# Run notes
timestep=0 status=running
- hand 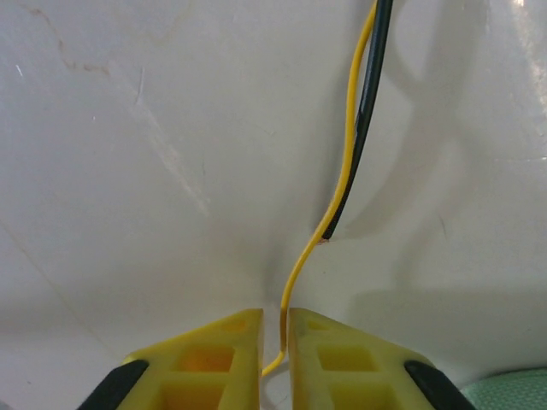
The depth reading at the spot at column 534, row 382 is 10 centimeters.
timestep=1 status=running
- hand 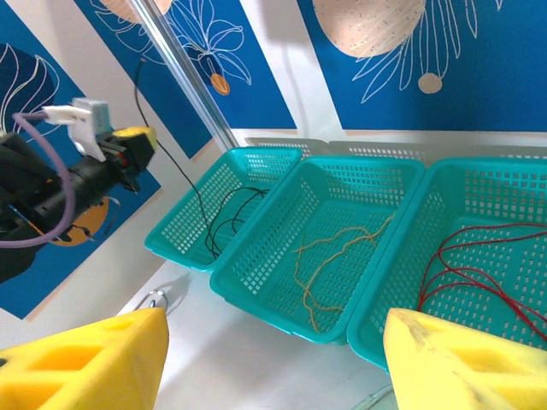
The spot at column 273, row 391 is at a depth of 50 centimeters.
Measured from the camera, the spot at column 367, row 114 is 63 centimeters away.
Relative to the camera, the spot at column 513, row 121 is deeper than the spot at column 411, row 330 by 40 centimeters.
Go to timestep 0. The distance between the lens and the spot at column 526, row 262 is 9 centimeters.
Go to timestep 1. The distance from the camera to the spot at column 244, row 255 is 62 centimeters.
